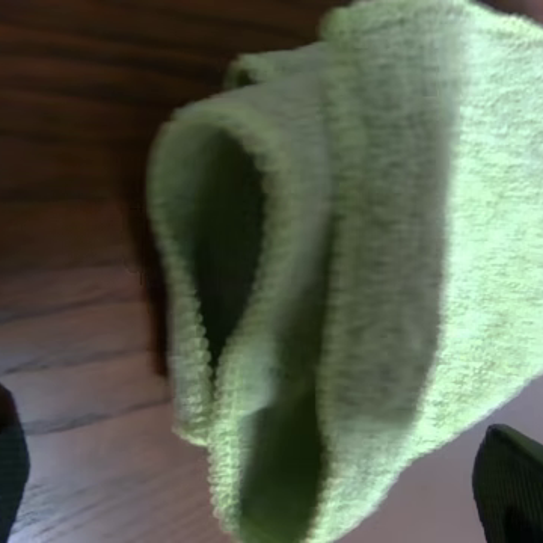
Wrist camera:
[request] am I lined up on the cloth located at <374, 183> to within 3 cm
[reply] No
